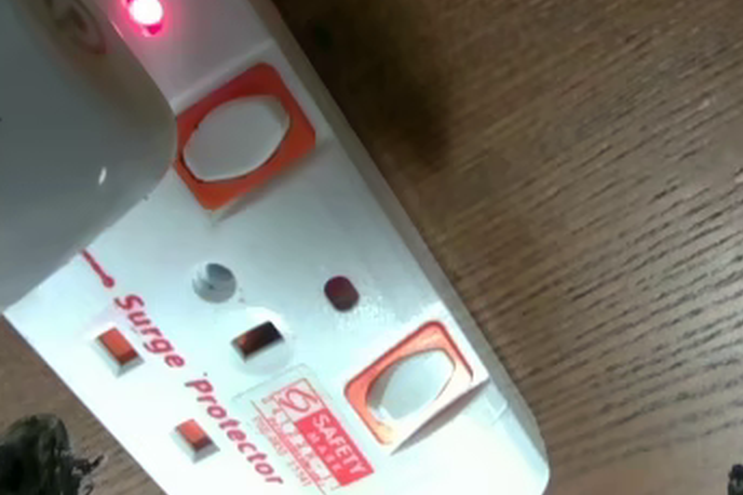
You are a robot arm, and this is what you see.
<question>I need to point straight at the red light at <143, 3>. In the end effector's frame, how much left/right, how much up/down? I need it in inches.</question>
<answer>Go 1.6in left and 2.1in up.</answer>
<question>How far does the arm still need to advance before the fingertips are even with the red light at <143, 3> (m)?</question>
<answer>Around 0.034m forward.</answer>
